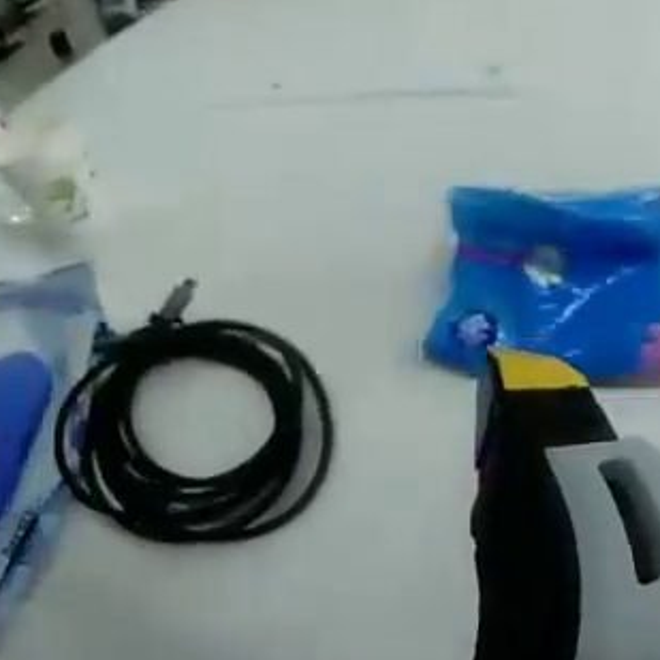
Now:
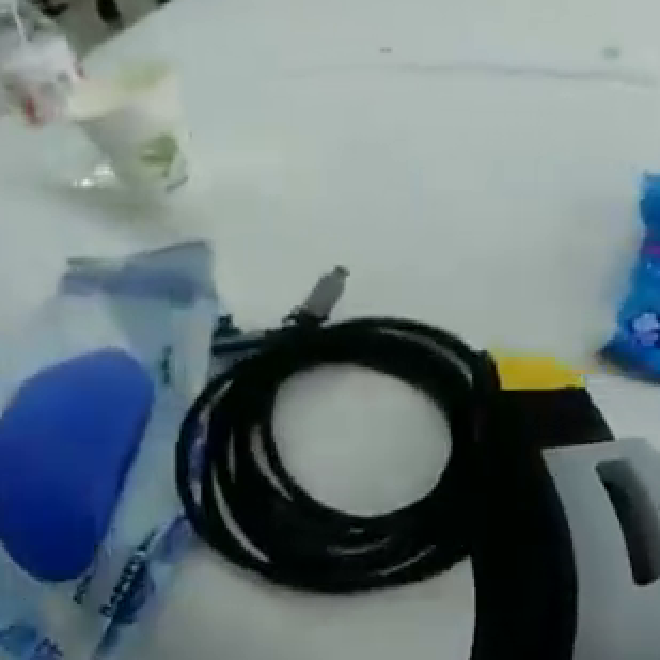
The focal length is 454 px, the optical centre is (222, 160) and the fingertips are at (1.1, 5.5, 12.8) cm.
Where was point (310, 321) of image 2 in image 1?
[163, 323]
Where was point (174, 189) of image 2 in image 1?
[78, 221]
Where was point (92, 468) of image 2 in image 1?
[1, 445]
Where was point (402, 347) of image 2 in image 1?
[234, 342]
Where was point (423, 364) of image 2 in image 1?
[255, 357]
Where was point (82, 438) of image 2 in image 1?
out of view
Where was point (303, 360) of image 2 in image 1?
[157, 356]
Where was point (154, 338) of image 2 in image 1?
[54, 342]
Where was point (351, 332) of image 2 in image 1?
[197, 332]
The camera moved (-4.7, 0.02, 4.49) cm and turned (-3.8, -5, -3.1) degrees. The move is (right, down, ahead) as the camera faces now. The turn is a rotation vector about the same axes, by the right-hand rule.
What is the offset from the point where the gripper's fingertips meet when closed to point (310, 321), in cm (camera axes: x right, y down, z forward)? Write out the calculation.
Same point in image 1: (163, 323)
Lens distortion: too large to triangulate
Depth by eye ≈ 16.2 cm
Right of the camera ≈ 3.3 cm
Down from the camera ≈ 6.1 cm
Offset = (right, down, depth) - fingertips = (3.3, 6.1, 16.2) - (1.1, 5.5, 12.8) = (2.2, 0.6, 3.4) cm
Would closing now pinch that exact spot? no
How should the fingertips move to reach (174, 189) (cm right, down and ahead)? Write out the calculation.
Same point in image 1: (78, 221)
Lens distortion: too large to triangulate
Depth by eye ≈ 28.0 cm
Right of the camera = (x - centre x) · depth / focal length = (174 - 222) · 28.0 / 454 = -3.0 cm
Down from the camera = (y - centre y) · depth / focal length = (189 - 160) · 28.0 / 454 = 1.8 cm
Offset = (right, down, depth) - fingertips = (-3.0, 1.8, 28.0) - (1.1, 5.5, 12.8) = (-4.1, -3.7, 15.2) cm
Would closing now pinch that exact spot? no
